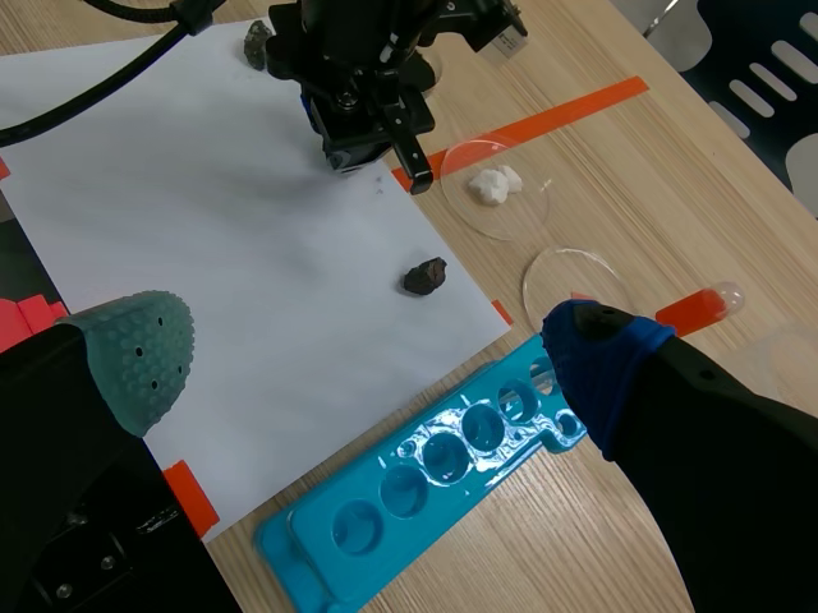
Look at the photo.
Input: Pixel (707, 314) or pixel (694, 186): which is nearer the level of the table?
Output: pixel (694, 186)
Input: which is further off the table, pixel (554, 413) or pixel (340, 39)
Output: pixel (340, 39)
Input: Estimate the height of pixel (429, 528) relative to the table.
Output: 21 mm
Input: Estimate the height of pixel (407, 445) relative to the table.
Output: 21 mm
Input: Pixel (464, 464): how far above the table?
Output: 21 mm
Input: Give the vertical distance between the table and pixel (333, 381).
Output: 0 mm
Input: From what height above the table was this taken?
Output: 272 mm
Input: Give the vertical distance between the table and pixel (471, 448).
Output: 20 mm
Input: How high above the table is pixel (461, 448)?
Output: 20 mm
